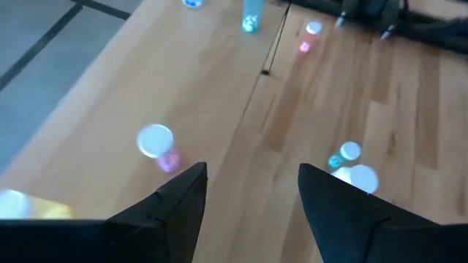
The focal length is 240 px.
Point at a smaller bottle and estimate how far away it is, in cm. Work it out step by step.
Location: (314, 26)
Edges: (305, 52), (315, 22)
Size in pixels = √((315 - 305)² + (52 - 22)²) = 32 px
Physical size ≈ 6.3 cm
Distance = focal length · physical size / size in pixels = 240 · 6.3 / 32 = 47.2 cm
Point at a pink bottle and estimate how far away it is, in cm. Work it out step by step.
Location: (155, 139)
Edges: (151, 157), (172, 136)
Size in pixels = √((172 - 151)² + (157 - 136)²) = 30 px
Physical size ≈ 2.3 cm
Distance = focal length · physical size / size in pixels = 240 · 2.3 / 30 = 18.4 cm
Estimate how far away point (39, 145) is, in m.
0.242
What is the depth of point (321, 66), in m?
0.493
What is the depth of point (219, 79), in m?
0.285
